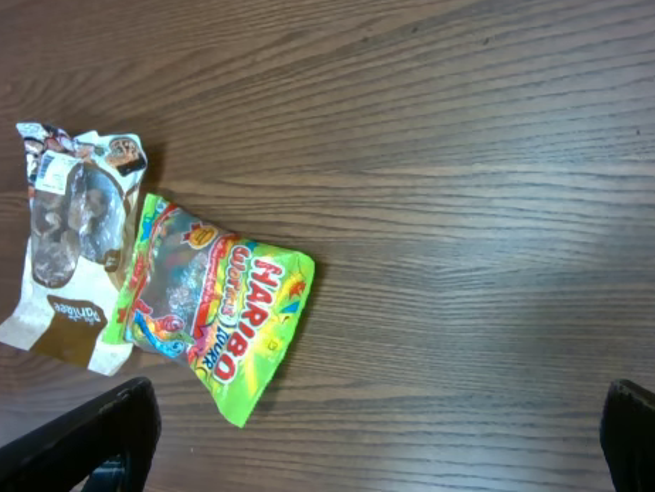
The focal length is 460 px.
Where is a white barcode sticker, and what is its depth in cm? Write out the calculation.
Location: (56, 166)
Edges: (51, 191), (62, 153)
Apparent span = √((62 - 51)² + (191 - 153)²) = 40 px
True span ≈ 3.8 cm
Depth = focal length × true span / apparent span = 460 × 3.8 / 40 = 43.7 cm
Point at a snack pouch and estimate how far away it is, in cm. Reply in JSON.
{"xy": [216, 288], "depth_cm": 37.5}
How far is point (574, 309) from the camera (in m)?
0.304
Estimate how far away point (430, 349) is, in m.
0.338
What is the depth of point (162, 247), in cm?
39.1
